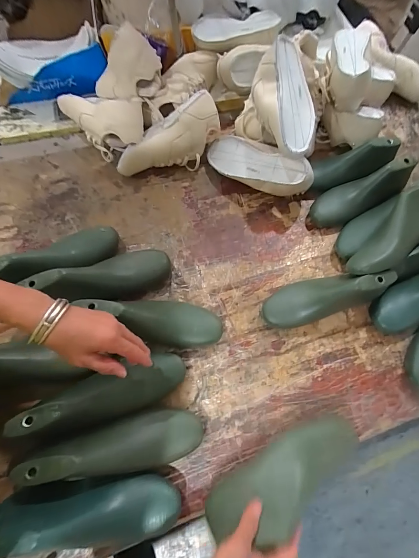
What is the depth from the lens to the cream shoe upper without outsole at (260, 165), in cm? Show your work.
Opposite edges: (207, 149), (311, 185)
Actual span across the line of sight ≈ 25.1 cm
Span in the image = √((311 - 207)² + (185 - 149)²) = 110 px
Focal length ≈ 280 px
Distance = focal length × actual span / span in the image = 280 × 25.1 / 110 = 63.9 cm
